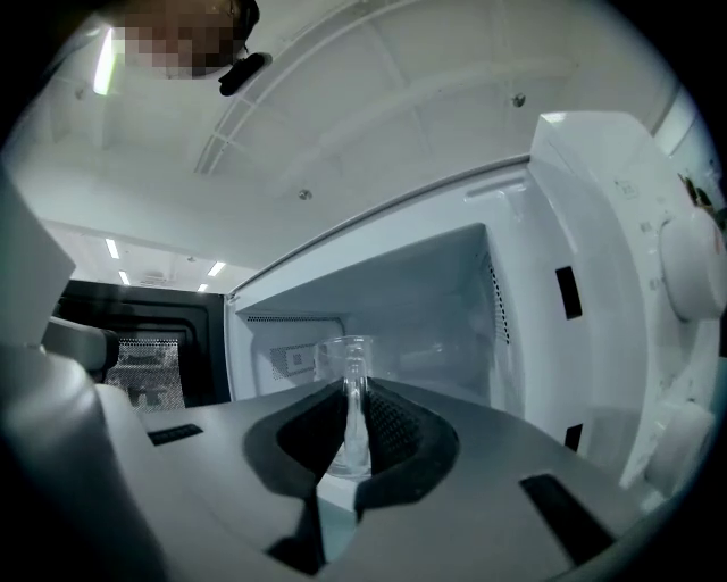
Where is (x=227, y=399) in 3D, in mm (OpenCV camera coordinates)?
(-186, 151, 177)

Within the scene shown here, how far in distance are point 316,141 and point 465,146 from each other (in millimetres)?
2434

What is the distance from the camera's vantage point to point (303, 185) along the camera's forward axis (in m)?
2.685

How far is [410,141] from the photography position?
2128mm

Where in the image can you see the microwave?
[453,297]

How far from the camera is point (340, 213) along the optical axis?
3559mm

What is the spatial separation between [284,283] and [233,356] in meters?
0.152

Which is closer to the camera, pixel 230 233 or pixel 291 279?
pixel 291 279

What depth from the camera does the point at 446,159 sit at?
2445 mm

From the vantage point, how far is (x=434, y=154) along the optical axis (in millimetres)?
2344

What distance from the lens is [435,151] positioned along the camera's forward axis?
2299 millimetres

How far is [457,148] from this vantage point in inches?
86.54

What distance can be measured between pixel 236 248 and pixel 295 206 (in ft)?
4.817

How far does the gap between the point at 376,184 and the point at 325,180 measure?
3.155 feet

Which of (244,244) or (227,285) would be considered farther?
(227,285)

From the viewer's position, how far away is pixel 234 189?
2.145m

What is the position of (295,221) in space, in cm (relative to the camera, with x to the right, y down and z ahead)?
(-131.5, -138.6, 314.4)

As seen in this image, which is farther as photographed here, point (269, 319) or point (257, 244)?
point (257, 244)
